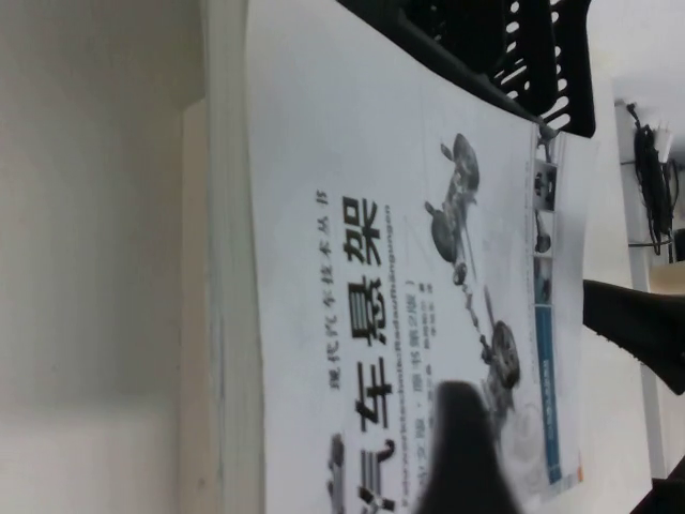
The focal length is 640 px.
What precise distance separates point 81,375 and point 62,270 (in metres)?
0.038

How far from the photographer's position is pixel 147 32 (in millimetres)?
279

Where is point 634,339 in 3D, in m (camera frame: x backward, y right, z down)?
(-0.381, 0.173, 0.044)

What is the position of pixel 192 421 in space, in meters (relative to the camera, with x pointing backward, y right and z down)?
(-0.256, -0.058, 0.062)

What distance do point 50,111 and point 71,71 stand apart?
0.066 feet

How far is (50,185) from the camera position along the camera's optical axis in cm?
23.2

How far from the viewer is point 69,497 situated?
0.222m

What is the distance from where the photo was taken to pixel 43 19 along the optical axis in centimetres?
23.9

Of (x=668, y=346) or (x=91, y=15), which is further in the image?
(x=668, y=346)

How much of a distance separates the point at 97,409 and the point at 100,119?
0.362 feet

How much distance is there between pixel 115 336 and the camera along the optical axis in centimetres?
24.4

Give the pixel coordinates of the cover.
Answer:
(353, 214)

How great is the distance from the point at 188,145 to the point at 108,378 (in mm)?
106

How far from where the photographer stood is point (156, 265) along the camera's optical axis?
26.4 cm

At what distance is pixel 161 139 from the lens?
275mm

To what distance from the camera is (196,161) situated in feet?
0.916

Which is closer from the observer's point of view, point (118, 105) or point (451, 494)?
point (451, 494)

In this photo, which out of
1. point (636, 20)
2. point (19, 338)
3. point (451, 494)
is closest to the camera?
point (451, 494)
